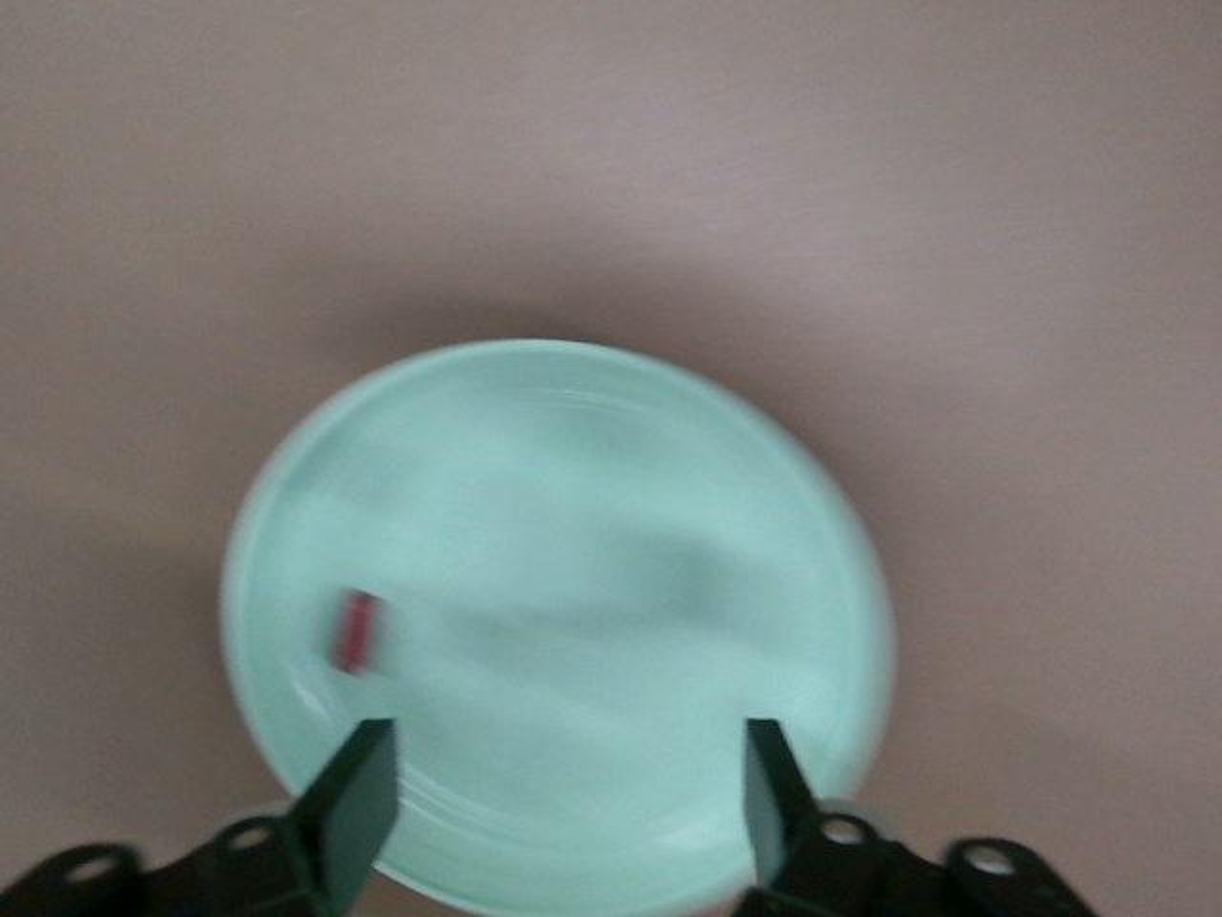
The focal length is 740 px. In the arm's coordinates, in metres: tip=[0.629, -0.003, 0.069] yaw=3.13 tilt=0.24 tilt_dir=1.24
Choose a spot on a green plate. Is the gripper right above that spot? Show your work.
Green plate: pixel (617, 572)
Spot straight below the gripper: (600, 591)
Gap right in the image ~ 0.005 m
Gap up in the image ~ 0.007 m
Image right, in the arm's axes = (cos(yaw), sin(yaw)) = (cos(3.13), sin(3.13)) = (-1.000, 0.012)
Image up, in the arm's axes = (-sin(yaw), cos(yaw)) = (-0.012, -1.000)
Move = gap right * image right + gap up * image up = 0.005 * (-1.000, 0.012) + 0.007 * (-0.012, -1.000) = (-0.005, -0.007) m
Target = tip + move = (0.629, -0.003) + (-0.005, -0.007) = (0.624, -0.010) m
Length of the move = sqrt((-0.005)**2 + (-0.007)**2) = 0.009 m
Lined up (within 0.02 m)? 0.009 < 0.02, so yes
